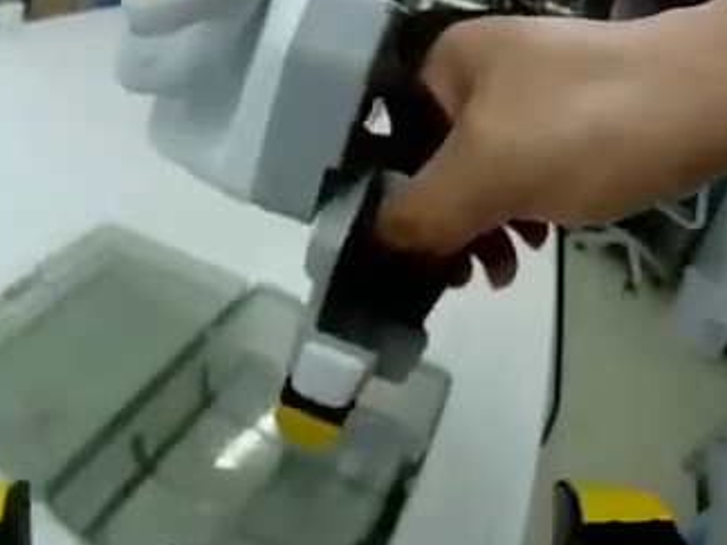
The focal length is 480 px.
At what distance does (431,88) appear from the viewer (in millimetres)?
127

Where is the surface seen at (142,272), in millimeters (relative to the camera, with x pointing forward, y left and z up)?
(273, 136, 1)

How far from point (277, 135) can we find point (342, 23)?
3.2 centimetres

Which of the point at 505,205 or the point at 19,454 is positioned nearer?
the point at 505,205

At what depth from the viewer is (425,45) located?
0.126 meters

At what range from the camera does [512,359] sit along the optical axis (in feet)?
1.107

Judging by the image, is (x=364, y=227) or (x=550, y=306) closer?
(x=364, y=227)

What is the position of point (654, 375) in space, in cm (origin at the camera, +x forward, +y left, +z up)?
(176.0, -128.1, -42.5)

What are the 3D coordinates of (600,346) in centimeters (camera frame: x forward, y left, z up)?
(180.5, -100.0, -29.6)

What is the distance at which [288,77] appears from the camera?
4.08 inches

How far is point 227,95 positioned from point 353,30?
1.44 inches

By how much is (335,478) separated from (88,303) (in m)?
0.176

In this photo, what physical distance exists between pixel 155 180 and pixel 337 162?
337mm

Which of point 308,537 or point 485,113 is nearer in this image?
point 485,113

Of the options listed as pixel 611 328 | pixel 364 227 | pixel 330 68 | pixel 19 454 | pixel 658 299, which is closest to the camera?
pixel 330 68

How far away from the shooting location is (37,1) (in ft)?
9.346

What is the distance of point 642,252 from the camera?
242.3cm

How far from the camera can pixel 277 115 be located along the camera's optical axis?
108 mm

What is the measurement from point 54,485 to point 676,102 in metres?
0.230

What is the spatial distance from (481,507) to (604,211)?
0.189 meters

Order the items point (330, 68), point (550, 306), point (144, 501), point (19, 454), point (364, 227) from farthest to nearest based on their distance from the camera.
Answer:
1. point (550, 306)
2. point (144, 501)
3. point (19, 454)
4. point (364, 227)
5. point (330, 68)

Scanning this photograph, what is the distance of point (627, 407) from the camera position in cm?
155.2

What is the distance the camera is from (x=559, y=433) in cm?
137.3
